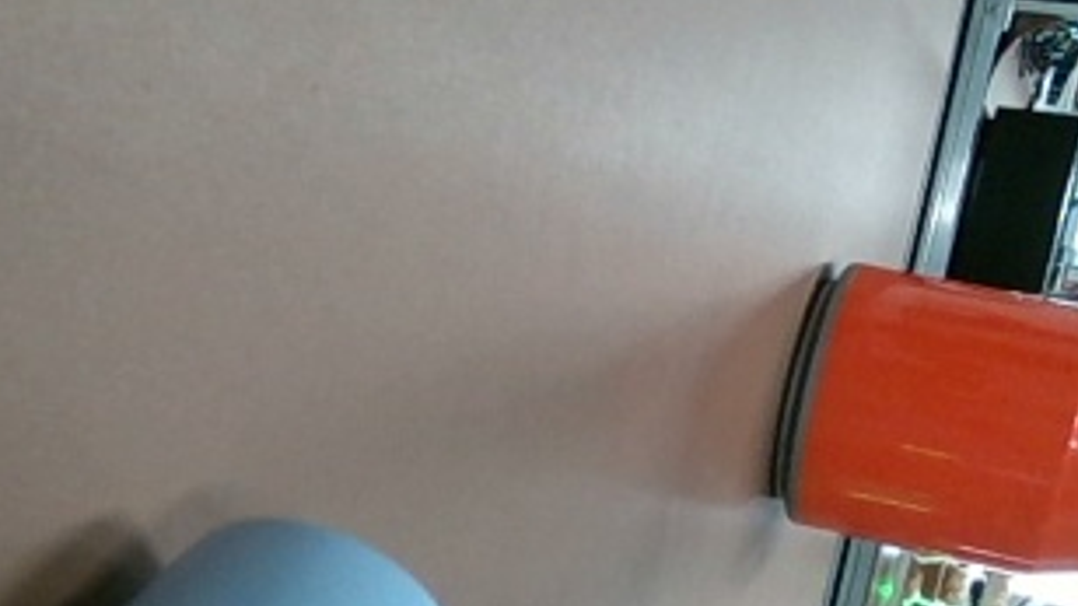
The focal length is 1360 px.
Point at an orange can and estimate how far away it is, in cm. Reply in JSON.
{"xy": [960, 422], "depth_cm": 83.9}
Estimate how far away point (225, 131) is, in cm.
24.2
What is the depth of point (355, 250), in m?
0.30
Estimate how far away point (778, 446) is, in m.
0.90
